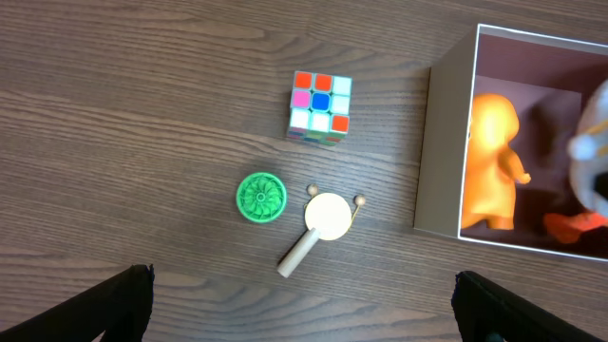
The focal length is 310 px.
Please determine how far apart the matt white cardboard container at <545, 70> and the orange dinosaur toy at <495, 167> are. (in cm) 13.5 cm
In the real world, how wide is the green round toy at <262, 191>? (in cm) 5.1 cm
